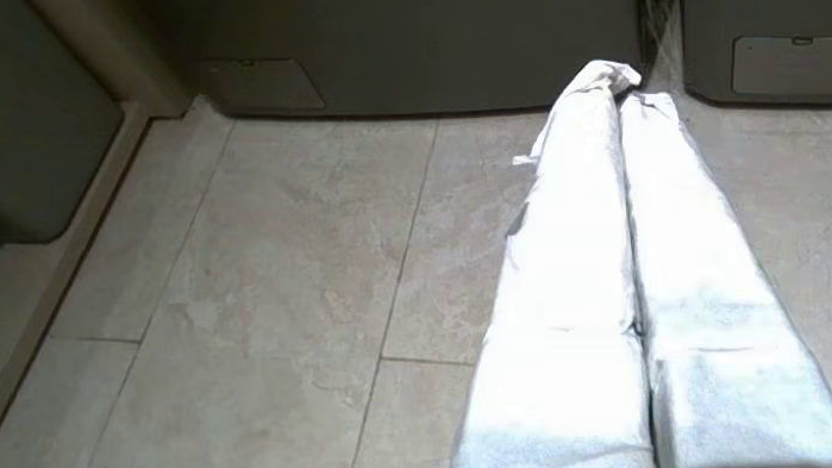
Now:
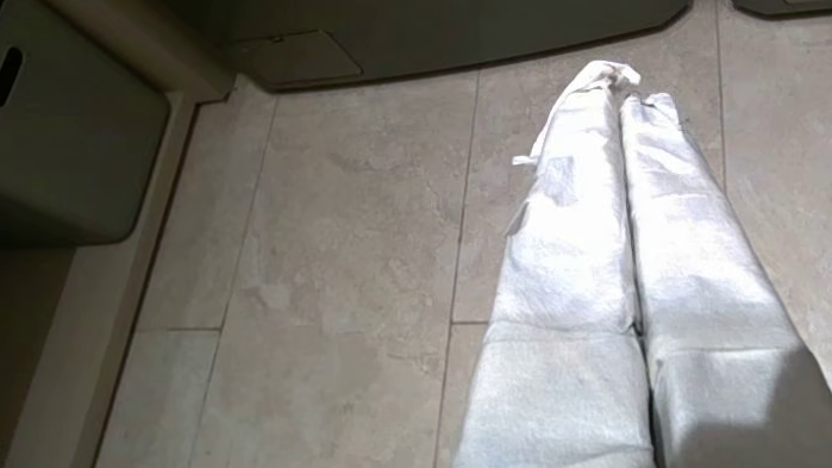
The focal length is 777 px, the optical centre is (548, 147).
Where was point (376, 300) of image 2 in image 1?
[307, 329]
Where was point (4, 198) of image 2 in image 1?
out of view
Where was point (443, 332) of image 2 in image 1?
[371, 366]
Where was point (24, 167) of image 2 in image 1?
out of view
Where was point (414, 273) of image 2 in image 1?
[349, 306]
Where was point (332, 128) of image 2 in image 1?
[286, 157]
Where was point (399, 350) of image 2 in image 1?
[323, 380]
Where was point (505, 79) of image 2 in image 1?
[462, 131]
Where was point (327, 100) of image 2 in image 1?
[285, 130]
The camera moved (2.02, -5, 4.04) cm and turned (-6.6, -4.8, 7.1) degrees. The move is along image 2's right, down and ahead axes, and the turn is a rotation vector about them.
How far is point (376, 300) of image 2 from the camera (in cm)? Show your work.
Match in image 1: (307, 329)
Lens distortion: small
With the camera's turn undone = (307, 329) rotated by (6.6, 4.8, -7.1) degrees = (399, 257)
Disparity in y = 257 - 300 = -43 px
Pixels from centre = 257 - 147 = 110 px
Depth = (focal length * move down - pixels from centre * move ahead) / disparity = (777 * (-5) - 110 * 4.04) / (-43) = (-3885 - 444.4) / (-43) = -4329.4 / (-43) = 100.7 cm
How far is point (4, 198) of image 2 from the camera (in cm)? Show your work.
Match in image 1: out of view, so can't triangulate
Estimated depth ~ 96.8 cm
